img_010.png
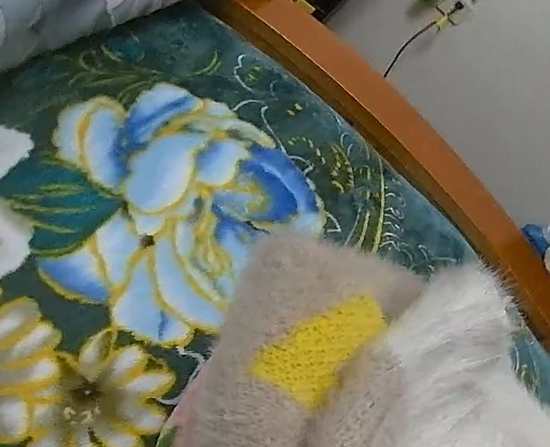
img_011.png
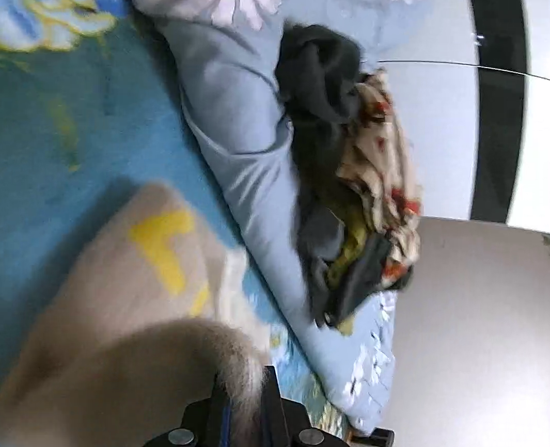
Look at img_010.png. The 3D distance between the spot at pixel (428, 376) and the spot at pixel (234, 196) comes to 0.219 m.
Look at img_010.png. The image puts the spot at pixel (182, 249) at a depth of 0.279 m.
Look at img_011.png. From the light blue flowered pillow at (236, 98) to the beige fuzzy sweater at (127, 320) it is 0.200 m.
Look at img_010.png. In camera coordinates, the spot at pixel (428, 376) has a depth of 0.128 m.
